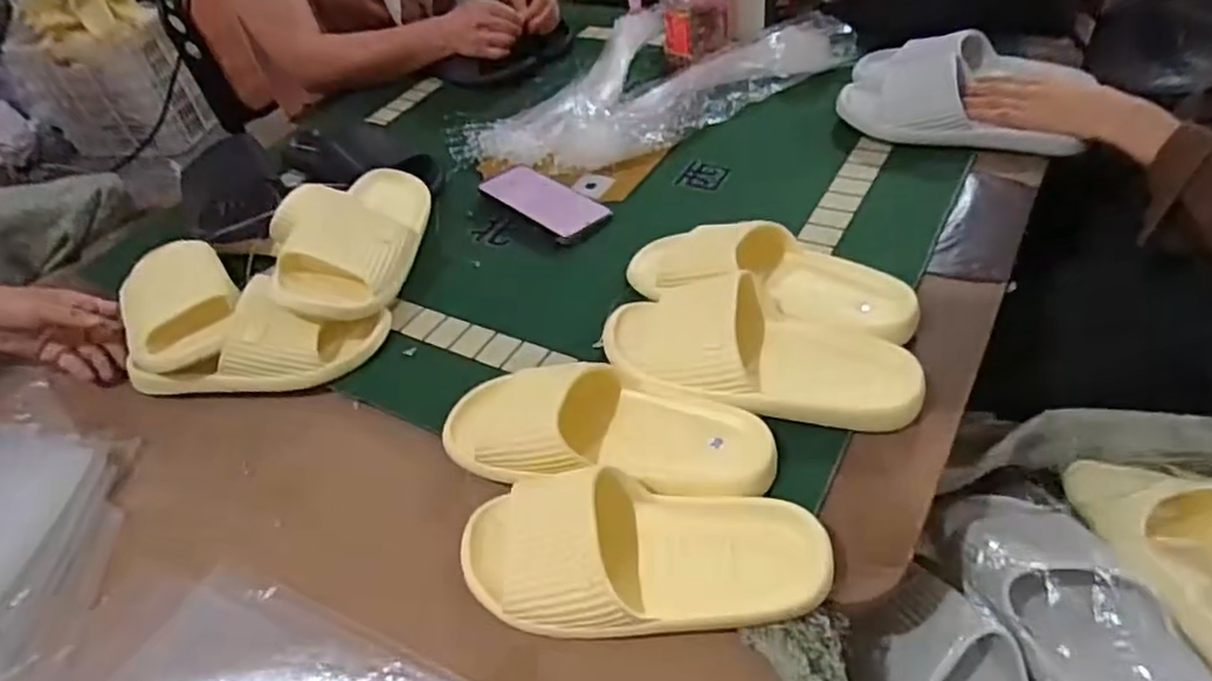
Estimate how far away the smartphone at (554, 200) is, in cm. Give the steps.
Edge pixels: (479, 186), (612, 214)
Actual span across the view ≈ 15.3 cm
Span in the image = √((612 − 479)² + (214 − 186)²) = 136 px
Focal length ≈ 730 px
Distance = focal length × actual span ÷ span in the image = 730 × 15.3 ÷ 136 = 82.1 cm
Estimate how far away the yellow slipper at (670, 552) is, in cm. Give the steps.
Edge pixels: (460, 552), (832, 552)
Actual span across the view ≈ 24.6 cm
Span in the image = 832 − 460 = 372 px
Distance = focal length × actual span ÷ span in the image = 730 × 24.6 ÷ 372 = 48.3 cm
